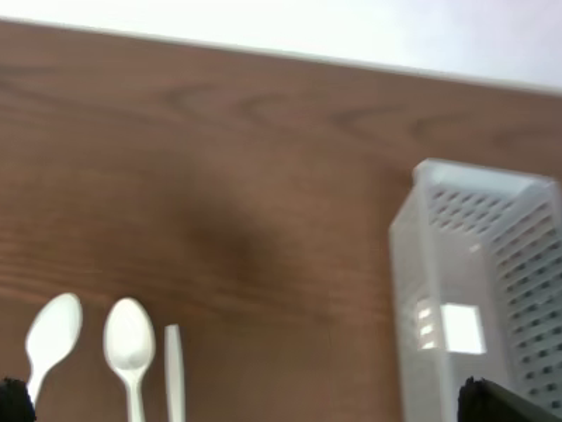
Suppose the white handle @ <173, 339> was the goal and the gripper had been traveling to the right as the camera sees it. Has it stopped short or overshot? overshot
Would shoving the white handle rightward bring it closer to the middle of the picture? yes
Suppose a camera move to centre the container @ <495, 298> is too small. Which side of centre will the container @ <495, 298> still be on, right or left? right
